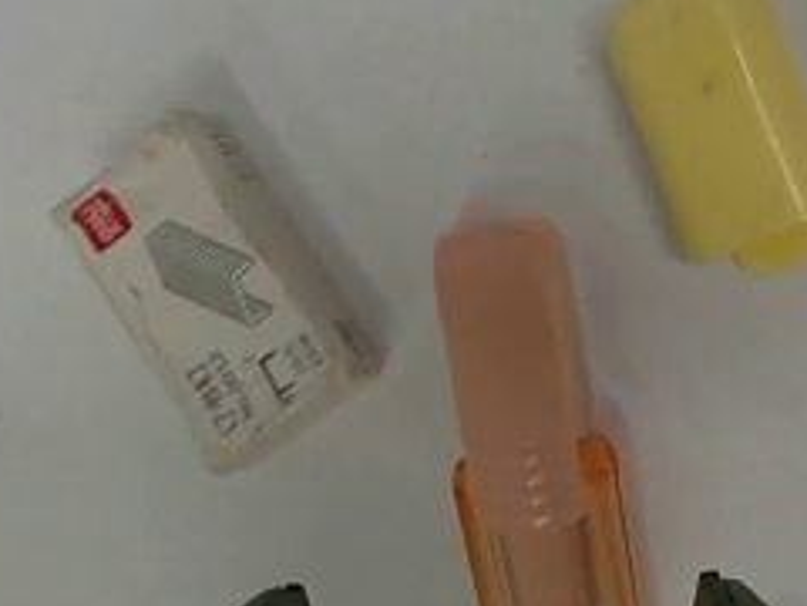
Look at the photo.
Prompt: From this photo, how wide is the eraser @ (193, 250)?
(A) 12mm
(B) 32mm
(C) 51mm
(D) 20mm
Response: (B) 32mm

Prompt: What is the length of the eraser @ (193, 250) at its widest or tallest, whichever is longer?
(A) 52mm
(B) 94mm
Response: (A) 52mm

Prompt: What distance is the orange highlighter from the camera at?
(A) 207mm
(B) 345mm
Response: (A) 207mm

